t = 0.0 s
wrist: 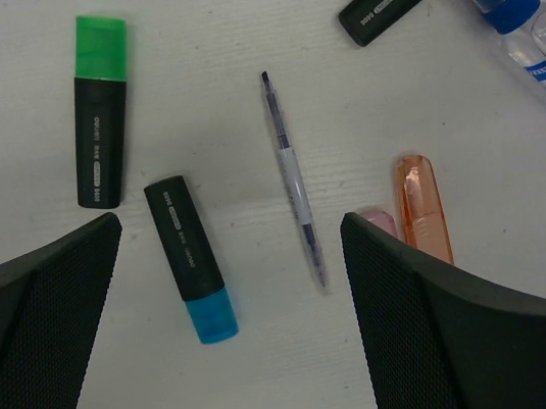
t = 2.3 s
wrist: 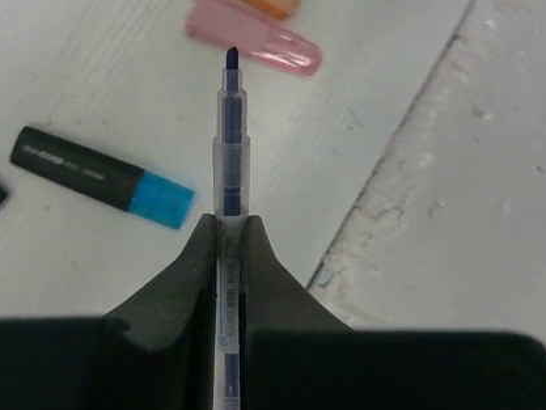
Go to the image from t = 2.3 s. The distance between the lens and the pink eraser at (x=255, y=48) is 0.302m.
